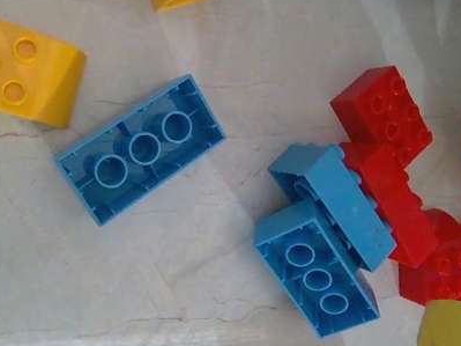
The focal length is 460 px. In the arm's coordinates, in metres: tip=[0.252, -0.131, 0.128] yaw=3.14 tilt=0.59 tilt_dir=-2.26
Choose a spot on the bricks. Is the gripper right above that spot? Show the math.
Bricks: at (140, 149)
Spot straight below the gripper: (90, 233)
Offset right in the image ≈ 0.018 m
Offset up in the image ≈ 0.036 m
Image right, in the arm's axes = (cos(yaw), sin(yaw)) = (cos(3.14), sin(3.14)) = (-1.000, 0.002)
Image up, in the arm's axes = (-sin(yaw), cos(yaw)) = (-0.002, -1.000)
Move = offset right * image right + offset up * image up = 0.018 * (-1.000, 0.002) + 0.036 * (-0.002, -1.000) = (-0.018, -0.036) m
Goal = tip + move = (0.252, -0.131) + (-0.018, -0.036) = (0.234, -0.167) m
Distance to move = sqrt((-0.018)^2 + (-0.036)^2) = 0.040 m
Lined up (within 0.02 m)? 0.040 >= 0.02, so no
